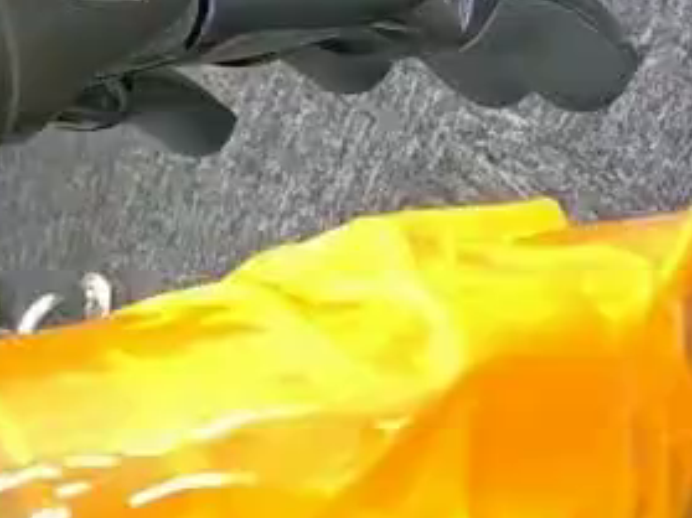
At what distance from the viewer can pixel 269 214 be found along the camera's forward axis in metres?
0.55

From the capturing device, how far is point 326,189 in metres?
0.53

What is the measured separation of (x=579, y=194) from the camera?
0.44 metres

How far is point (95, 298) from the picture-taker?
646 millimetres

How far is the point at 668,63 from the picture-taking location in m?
0.42

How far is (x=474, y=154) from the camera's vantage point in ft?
1.55
